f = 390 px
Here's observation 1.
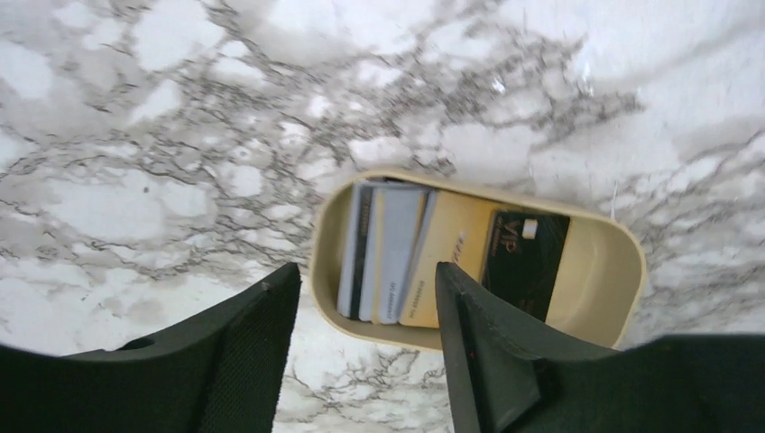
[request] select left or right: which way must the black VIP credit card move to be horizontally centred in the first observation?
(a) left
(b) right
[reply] a
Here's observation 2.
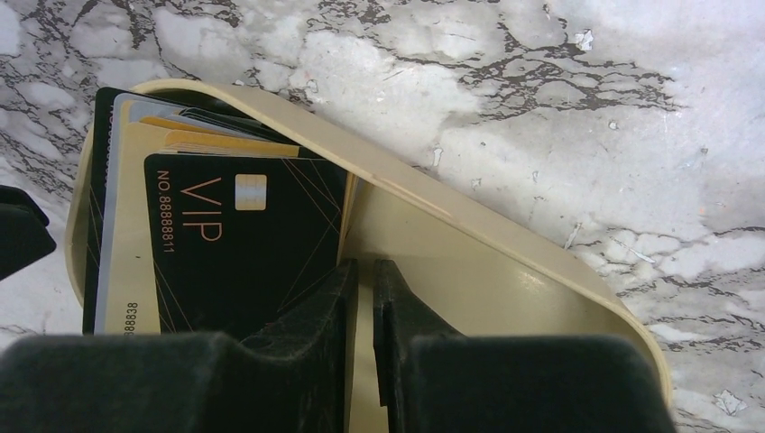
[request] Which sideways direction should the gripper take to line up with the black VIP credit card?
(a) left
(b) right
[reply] a
